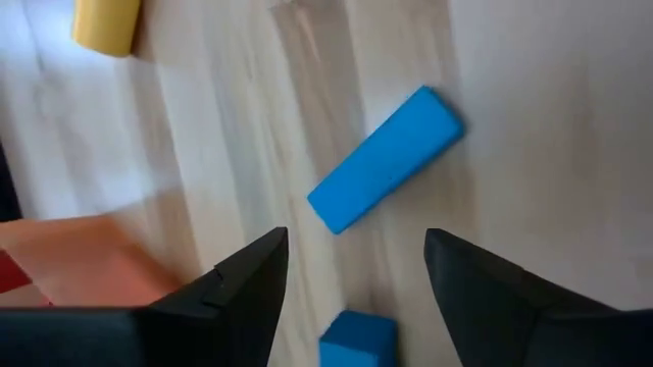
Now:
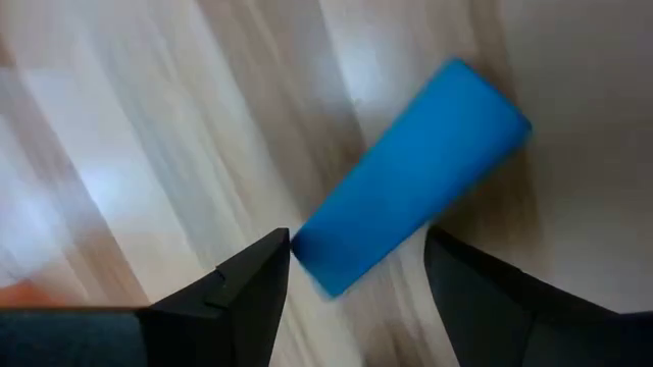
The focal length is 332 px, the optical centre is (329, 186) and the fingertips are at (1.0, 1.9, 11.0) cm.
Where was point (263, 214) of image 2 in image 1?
[293, 177]
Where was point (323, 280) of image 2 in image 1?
[327, 221]
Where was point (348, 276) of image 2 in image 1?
[342, 219]
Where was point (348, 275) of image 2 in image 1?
[342, 219]
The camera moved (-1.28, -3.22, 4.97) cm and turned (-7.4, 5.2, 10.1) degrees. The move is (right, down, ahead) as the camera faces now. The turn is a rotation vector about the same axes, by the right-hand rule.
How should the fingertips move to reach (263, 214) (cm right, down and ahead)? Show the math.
Match in image 1: (293, 177)
Lens distortion: small
With the camera's turn undone = (293, 177) rotated by (7.4, -5.2, -10.1) degrees = (257, 143)
Shift in y = 143 − 214 = -71 px
Pixels from centre = 143 − 186 = -43 px
Depth = (focal length × move down − pixels from centre × move ahead) ÷ shift = (332 × (-3.22) − (-43) × 4.97) ÷ (-71) = (-1069.04 − (-213.71)) ÷ (-71) = -855.33 ÷ (-71) = 12.0 cm
Right of the camera = (x − centre x) × depth ÷ focal length = (263 − 329) × 12.0 ÷ 332 = -2.4 cm
Down from the camera = (y − centre y) × depth ÷ focal length = (214 − 186) × 12.0 ÷ 332 = 1.0 cm
From the fingertips = (right, down, depth) − fingertips = (-2.4, 1.0, 12.0) − (1.0, 1.9, 11.0) = (-3.4, -0.9, 1.0) cm
Between the fingers? maybe
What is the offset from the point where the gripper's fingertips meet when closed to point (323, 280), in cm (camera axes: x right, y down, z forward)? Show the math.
Match in image 1: (327, 221)
Lens distortion: small
With the camera's turn undone = (327, 221) rotated by (7.4, -5.2, -10.1) degrees = (299, 181)
Shift in y = 181 − 280 = -99 px
Pixels from centre = 181 − 186 = -5 px
Depth = (focal length × move down − pixels from centre × move ahead) ÷ shift = (332 × (-3.22) − (-5) × 4.97) ÷ (-99) = (-1069.04 − (-24.85)) ÷ (-99) = -1044.19 ÷ (-99) = 10.5 cm
Right of the camera = (x − centre x) × depth ÷ focal length = (323 − 329) × 10.5 ÷ 332 = -0.2 cm
Down from the camera = (y − centre y) × depth ÷ focal length = (280 − 186) × 10.5 ÷ 332 = 3.0 cm
From the fingertips = (right, down, depth) − fingertips = (-0.2, 3.0, 10.5) − (1.0, 1.9, 11.0) = (-1.2, 1.1, -0.5) cm
Between the fingers? yes
